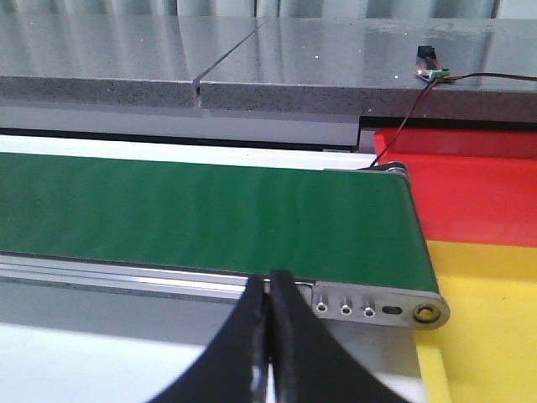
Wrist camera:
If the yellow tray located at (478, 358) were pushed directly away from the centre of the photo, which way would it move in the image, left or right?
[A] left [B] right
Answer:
[B]
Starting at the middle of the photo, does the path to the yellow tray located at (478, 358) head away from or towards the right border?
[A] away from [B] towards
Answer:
[B]
